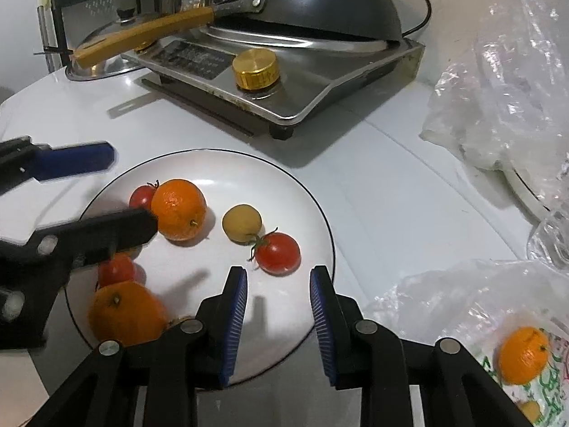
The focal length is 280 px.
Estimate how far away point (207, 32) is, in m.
0.305
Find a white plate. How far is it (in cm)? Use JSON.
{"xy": [182, 275], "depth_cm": 17.2}
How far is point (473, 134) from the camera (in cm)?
26.9
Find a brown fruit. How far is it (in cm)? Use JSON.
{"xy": [124, 312], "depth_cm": 11.2}
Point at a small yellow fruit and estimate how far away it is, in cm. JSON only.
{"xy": [242, 220], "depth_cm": 17.9}
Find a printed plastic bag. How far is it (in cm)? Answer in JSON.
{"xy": [424, 314], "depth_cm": 13.1}
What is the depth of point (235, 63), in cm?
21.3
